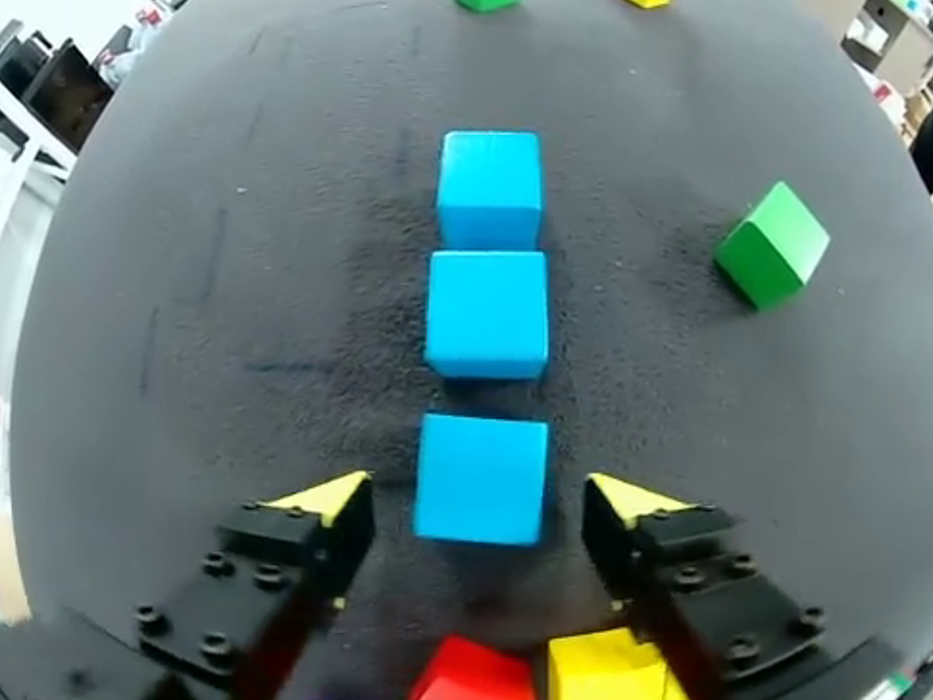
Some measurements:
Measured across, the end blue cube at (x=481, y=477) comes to 3.0 cm.
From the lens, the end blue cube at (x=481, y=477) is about 9.0 cm away.
